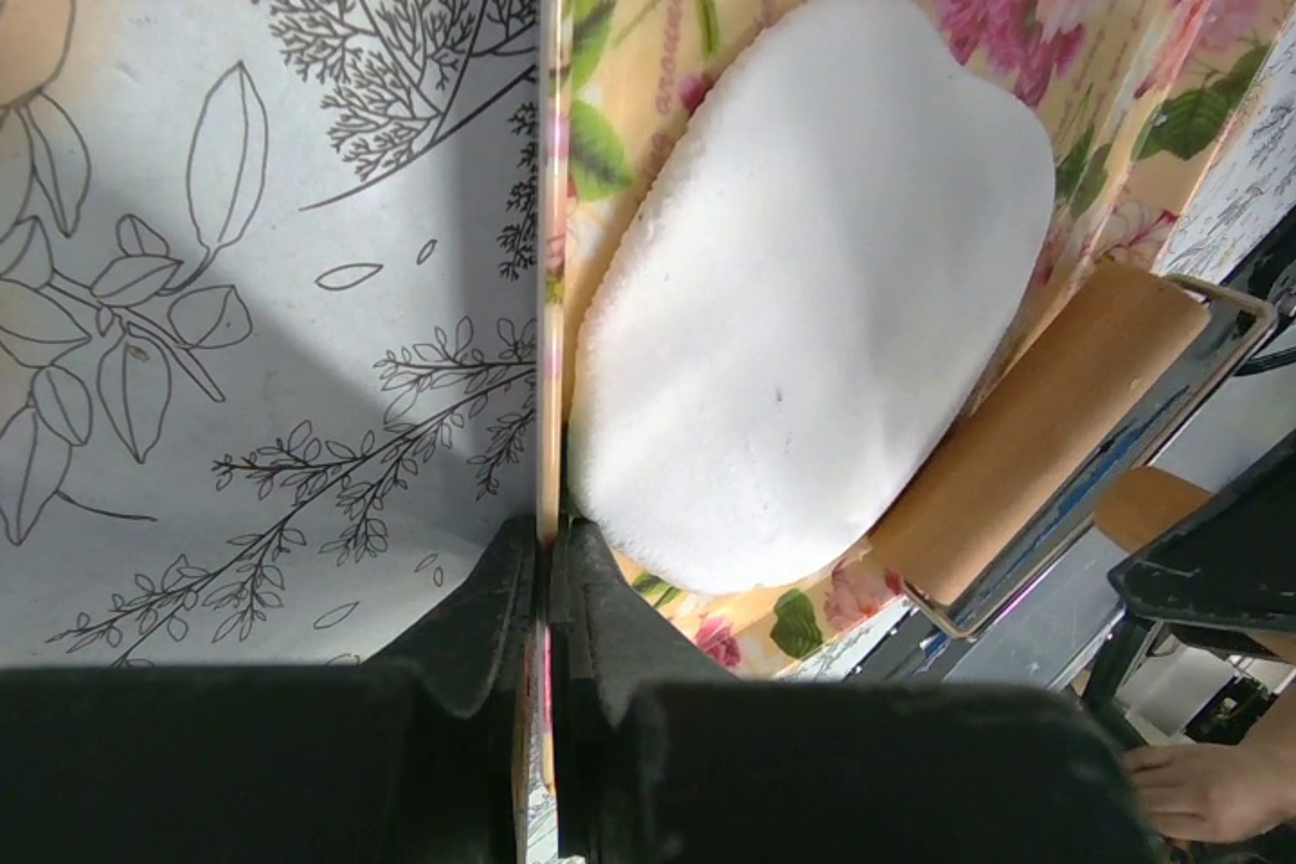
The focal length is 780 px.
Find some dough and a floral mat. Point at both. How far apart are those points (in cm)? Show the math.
Dough: pixel (803, 306), depth ≈ 14.5 cm
Floral mat: pixel (1181, 74), depth ≈ 20.2 cm
Offset across the image ≈ 13.8 cm
Depth offset = 20.2 − 14.5 = 5.7 cm
Straight-line distance = √(offset across the image² + depth offset²) = √(13.8² + 5.7²) = 14.9 cm
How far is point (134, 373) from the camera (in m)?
0.093
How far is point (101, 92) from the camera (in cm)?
7.6
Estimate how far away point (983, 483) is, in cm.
22.0
